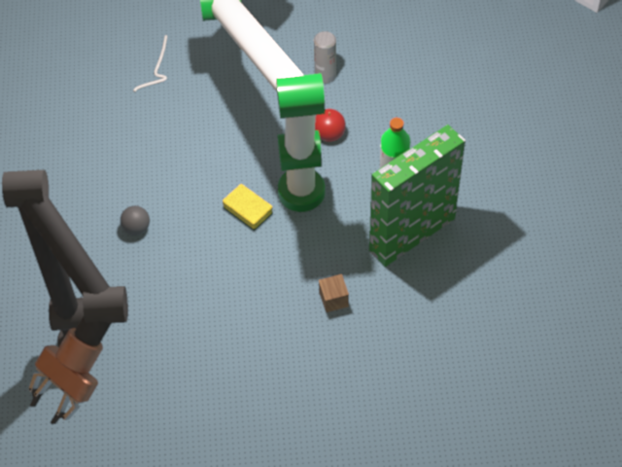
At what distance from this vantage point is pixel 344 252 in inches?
112.54

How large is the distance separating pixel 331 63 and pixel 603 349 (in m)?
0.93

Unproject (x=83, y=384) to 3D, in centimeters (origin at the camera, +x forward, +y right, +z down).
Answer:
(225.9, -39.9, 26.5)

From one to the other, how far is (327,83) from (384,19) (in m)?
0.25

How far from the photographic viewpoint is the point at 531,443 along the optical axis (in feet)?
8.53

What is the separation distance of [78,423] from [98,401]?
6.3 centimetres

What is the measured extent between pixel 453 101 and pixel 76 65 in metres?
0.93

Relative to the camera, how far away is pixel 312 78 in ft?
8.25

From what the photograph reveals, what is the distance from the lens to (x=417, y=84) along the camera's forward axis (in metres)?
3.12

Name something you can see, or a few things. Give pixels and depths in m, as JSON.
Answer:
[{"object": "block", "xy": [333, 293], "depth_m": 2.740}, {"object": "sponge", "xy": [247, 206], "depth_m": 2.895}]

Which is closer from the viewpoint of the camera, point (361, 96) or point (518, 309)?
point (518, 309)

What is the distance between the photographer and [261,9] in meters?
3.27

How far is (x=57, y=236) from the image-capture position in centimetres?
224.6

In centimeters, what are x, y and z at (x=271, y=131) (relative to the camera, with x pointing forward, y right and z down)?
(304.9, -9.3, -24.0)

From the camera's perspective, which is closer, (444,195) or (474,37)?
(444,195)

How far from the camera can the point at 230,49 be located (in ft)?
10.48

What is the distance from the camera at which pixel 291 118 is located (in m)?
2.58
